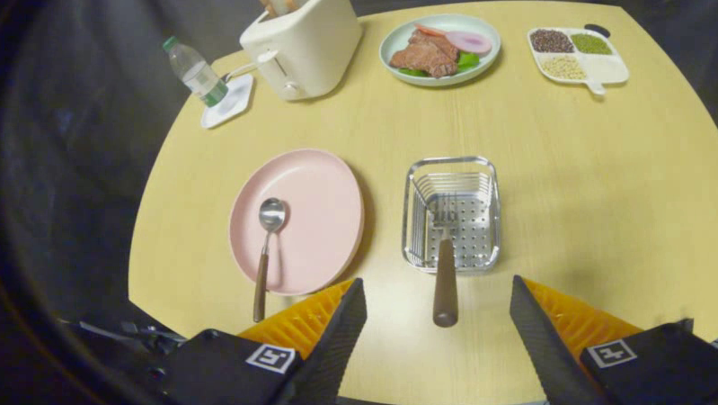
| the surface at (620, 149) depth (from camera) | 25.2 cm |
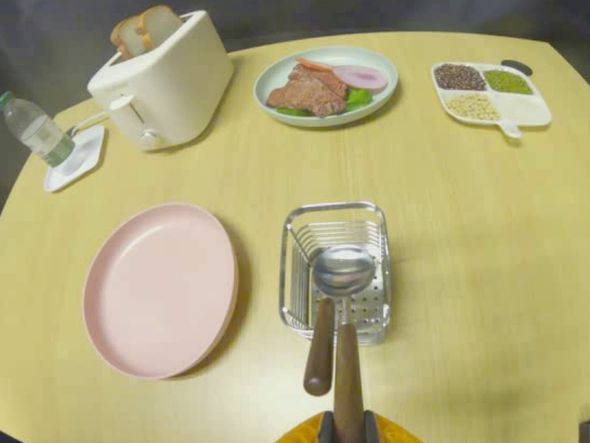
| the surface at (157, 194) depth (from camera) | 45.6 cm |
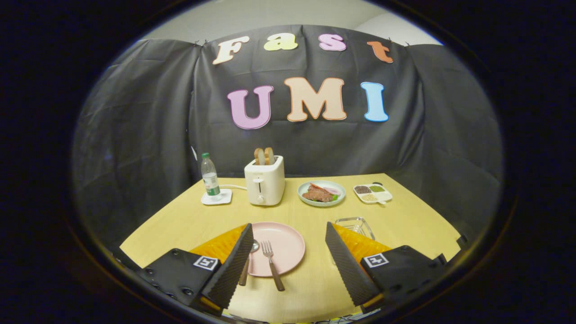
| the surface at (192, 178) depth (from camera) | 90.9 cm |
